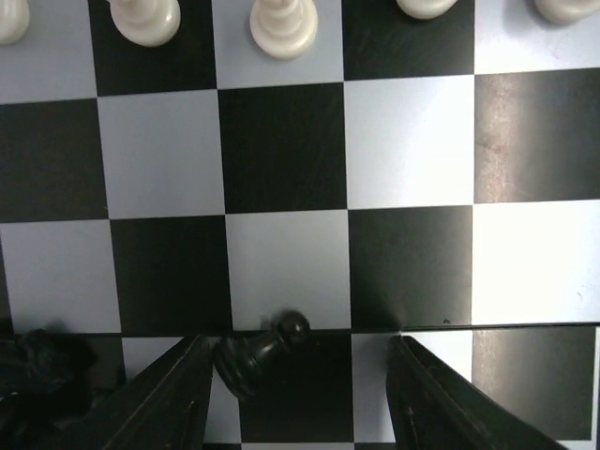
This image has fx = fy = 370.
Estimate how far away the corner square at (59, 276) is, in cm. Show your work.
True size: about 3.0 cm
Endpoints: (57, 222), (62, 329)
Size in the image = sqrt((62 - 57)^2 + (329 - 222)^2) = 107 px
Depth = focal length * true size / size in the image = 370 * 3.0 / 107 = 10.4 cm
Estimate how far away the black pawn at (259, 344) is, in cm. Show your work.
True size: about 2.5 cm
Endpoints: (223, 381), (293, 311)
Size in the image = sqrt((293 - 223)^2 + (381 - 311)^2) = 99 px
Depth = focal length * true size / size in the image = 370 * 2.5 / 99 = 9.3 cm
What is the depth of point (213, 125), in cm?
9.3
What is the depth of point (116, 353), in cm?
10.1
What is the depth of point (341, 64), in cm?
9.0
